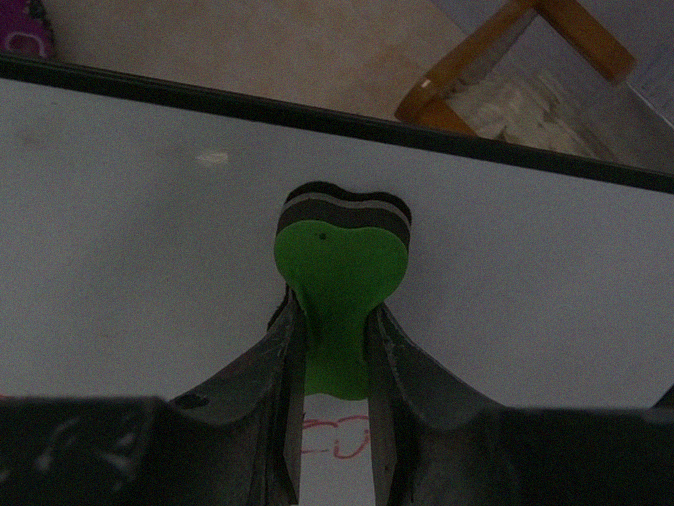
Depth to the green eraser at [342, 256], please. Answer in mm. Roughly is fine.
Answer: Approximately 124 millimetres.
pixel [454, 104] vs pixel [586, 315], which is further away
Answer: That's pixel [454, 104].
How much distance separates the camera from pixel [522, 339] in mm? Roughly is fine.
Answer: The depth is 176 millimetres.
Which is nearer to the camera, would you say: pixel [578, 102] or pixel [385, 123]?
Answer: That would be pixel [385, 123].
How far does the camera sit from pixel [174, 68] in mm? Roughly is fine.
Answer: About 387 millimetres from the camera.
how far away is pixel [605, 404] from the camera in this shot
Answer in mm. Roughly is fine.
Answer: Roughly 201 millimetres from the viewpoint.
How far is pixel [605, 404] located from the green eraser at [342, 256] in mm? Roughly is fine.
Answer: About 156 millimetres apart.
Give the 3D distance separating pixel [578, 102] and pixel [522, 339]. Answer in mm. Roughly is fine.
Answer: About 179 millimetres.
